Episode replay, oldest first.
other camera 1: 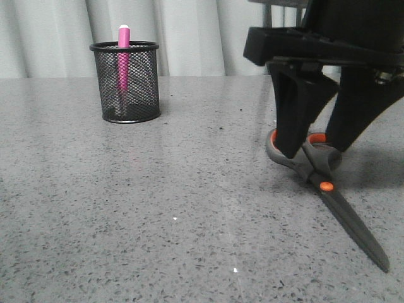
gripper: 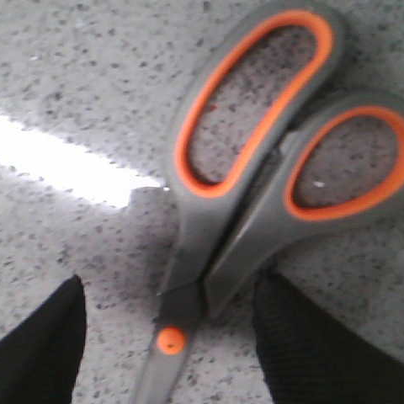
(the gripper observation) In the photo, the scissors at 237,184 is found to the right of the gripper.
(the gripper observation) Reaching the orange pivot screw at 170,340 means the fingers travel 0.1 inches left, 1.1 inches down and 0.8 inches forward.
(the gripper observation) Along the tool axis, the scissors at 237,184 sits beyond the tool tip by 1.2 inches.
